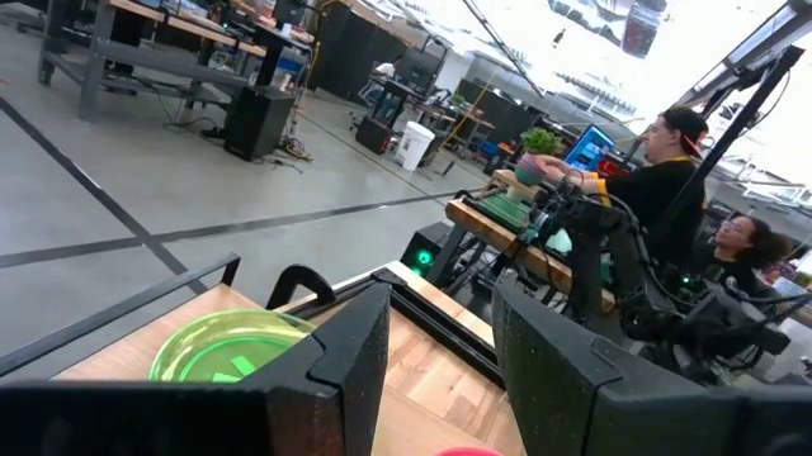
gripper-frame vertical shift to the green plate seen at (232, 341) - 137 mm down.
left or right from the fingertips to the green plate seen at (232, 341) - Left.
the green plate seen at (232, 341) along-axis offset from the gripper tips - 177 mm.
